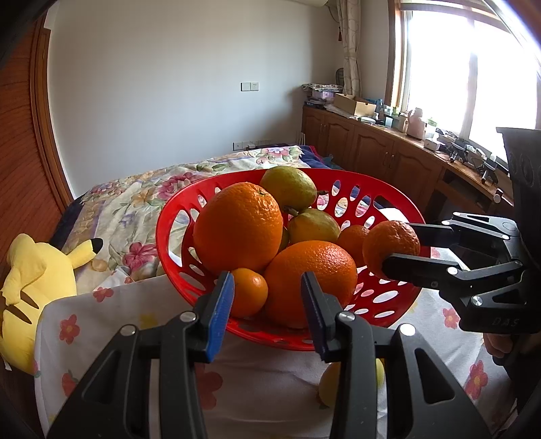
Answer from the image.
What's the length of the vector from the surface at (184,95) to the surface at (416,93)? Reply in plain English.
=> The Euclidean distance from the surface at (184,95) to the surface at (416,93) measures 6.6 ft.
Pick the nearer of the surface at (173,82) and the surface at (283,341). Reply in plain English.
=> Between the surface at (283,341) and the surface at (173,82), the nearer to the camera turns out to be the surface at (283,341).
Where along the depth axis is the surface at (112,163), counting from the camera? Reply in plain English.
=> The photo places the surface at (112,163) at a depth of 4.8 ft.
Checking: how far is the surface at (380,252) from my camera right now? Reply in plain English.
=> The distance from the camera to the surface at (380,252) is 0.4 ft.
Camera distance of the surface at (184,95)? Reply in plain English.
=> From where the picture was taken, the surface at (184,95) is about 4.6 ft away.
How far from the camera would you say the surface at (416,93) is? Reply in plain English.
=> The estimated depth of the surface at (416,93) from the camera is 3.9 ft.
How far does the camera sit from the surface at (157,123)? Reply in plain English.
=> In camera coordinates, the surface at (157,123) has a depth of 4.8 ft.
